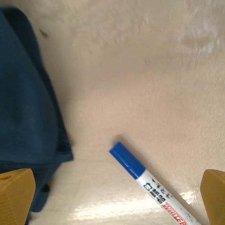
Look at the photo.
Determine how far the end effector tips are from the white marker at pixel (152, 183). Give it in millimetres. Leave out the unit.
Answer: 68
